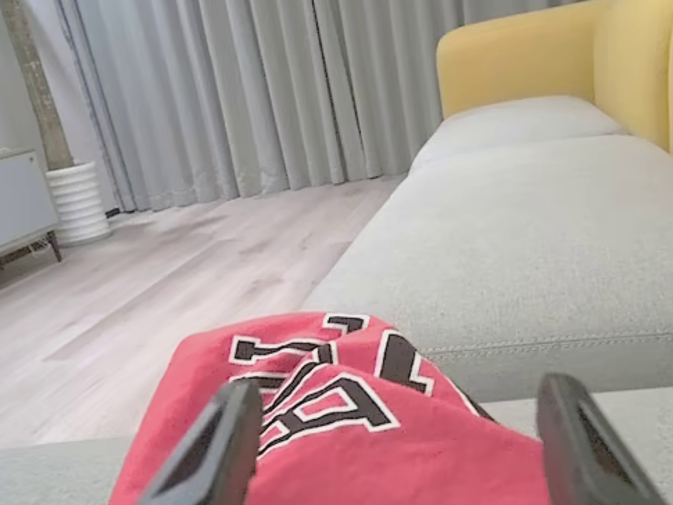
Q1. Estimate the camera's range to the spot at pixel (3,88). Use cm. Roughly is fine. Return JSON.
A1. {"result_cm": 337}

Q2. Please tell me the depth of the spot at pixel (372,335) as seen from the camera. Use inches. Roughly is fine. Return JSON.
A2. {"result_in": 11}

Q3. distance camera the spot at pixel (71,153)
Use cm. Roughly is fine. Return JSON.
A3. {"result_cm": 342}

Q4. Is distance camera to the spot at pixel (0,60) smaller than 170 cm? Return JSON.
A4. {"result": false}

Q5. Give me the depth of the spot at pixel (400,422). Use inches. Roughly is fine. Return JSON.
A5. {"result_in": 9}

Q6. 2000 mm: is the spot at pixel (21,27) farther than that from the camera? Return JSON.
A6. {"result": true}

